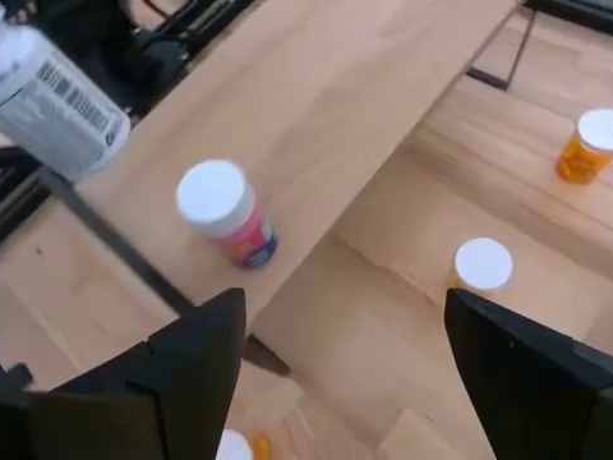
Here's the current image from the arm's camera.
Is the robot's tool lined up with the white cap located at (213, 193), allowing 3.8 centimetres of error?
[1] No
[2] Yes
1
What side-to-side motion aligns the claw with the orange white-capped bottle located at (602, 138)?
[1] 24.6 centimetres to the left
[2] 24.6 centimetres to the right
2
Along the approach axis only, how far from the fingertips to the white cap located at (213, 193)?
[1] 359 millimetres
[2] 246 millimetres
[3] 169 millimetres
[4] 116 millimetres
4
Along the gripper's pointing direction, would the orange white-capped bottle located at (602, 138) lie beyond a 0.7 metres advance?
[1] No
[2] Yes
1
